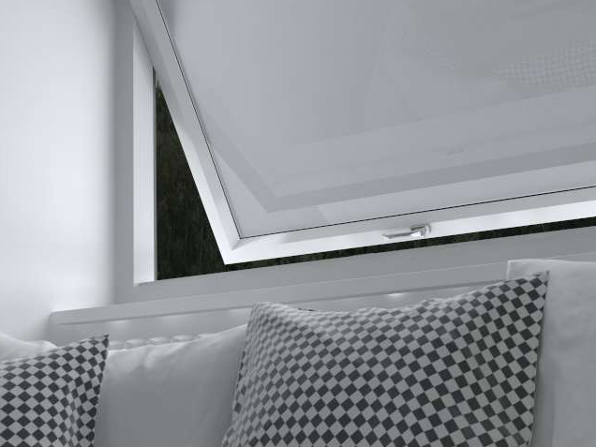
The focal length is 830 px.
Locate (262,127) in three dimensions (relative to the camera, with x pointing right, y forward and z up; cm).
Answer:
(-10, 230, 27)

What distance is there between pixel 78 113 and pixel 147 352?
0.95 metres

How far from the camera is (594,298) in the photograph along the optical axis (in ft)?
3.39

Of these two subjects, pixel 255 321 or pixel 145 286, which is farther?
pixel 145 286

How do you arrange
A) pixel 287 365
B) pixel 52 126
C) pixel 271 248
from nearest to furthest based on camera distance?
1. pixel 287 365
2. pixel 52 126
3. pixel 271 248

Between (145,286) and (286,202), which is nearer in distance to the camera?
(145,286)

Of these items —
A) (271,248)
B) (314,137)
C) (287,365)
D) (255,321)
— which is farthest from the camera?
(271,248)

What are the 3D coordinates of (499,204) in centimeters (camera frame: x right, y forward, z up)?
(51, 207, 5)

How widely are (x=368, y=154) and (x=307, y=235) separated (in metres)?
0.32

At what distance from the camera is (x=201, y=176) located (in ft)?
7.96

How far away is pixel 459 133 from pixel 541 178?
228 millimetres

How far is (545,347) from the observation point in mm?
1080

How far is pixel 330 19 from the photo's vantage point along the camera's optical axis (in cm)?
208

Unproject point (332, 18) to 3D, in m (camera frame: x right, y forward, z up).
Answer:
(0.09, 2.08, 0.52)

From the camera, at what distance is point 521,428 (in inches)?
40.8

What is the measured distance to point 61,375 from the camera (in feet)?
4.29

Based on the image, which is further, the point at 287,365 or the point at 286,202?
the point at 286,202

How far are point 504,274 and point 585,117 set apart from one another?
645 millimetres

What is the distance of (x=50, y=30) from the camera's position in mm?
2124

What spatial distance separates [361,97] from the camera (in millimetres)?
2135

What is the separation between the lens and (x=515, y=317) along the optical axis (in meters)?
1.12

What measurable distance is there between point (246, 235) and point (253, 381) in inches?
49.6

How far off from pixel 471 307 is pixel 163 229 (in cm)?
680
